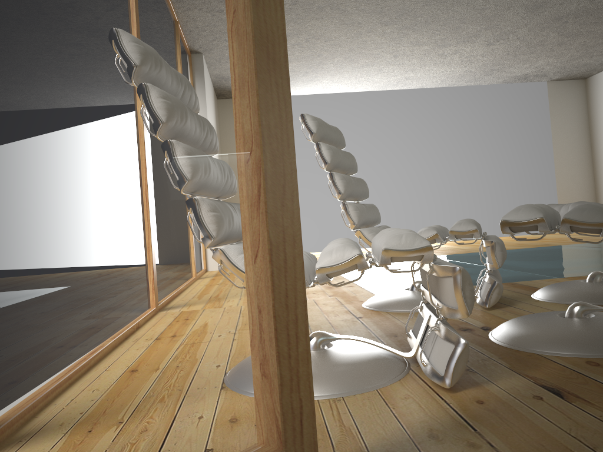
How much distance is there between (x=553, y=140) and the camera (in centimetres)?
841

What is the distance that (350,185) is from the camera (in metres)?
2.54

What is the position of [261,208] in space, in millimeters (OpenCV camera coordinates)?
(-61, -3, 803)

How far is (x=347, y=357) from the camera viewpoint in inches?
56.4

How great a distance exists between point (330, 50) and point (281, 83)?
5.54 m

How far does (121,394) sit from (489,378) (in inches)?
40.4

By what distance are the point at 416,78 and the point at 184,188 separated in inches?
293

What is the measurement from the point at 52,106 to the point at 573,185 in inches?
359

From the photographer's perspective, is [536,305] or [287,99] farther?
[536,305]

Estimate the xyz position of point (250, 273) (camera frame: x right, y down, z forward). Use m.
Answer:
(-0.08, 0.10, 0.78)

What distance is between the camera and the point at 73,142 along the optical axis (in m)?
0.59

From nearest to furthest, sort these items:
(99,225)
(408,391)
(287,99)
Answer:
(99,225), (287,99), (408,391)

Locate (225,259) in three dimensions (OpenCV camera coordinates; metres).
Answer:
(-0.11, 0.07, 0.74)

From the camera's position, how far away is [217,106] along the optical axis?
757mm

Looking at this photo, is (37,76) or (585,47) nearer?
(37,76)

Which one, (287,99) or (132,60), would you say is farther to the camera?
(287,99)

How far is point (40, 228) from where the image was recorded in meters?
0.55

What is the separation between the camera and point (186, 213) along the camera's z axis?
2.29 feet

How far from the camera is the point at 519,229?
1557 mm

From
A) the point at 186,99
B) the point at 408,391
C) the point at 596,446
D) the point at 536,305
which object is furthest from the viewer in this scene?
the point at 536,305

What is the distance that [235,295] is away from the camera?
76 centimetres

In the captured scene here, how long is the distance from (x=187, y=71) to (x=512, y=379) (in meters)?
1.10

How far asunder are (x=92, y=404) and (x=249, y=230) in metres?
0.32
